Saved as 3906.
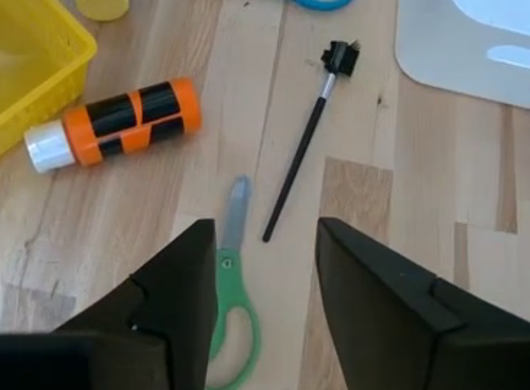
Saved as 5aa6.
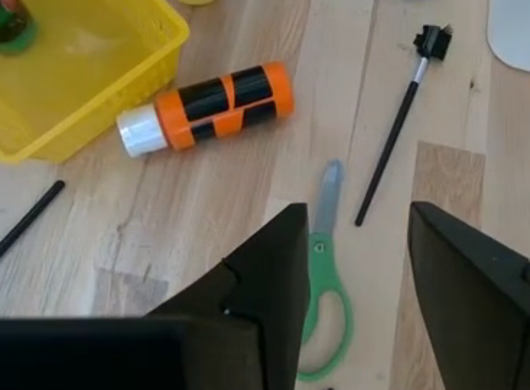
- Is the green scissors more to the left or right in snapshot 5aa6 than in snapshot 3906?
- right
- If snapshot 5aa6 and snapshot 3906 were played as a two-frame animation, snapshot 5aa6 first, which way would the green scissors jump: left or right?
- left
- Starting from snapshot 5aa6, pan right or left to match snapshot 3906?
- right
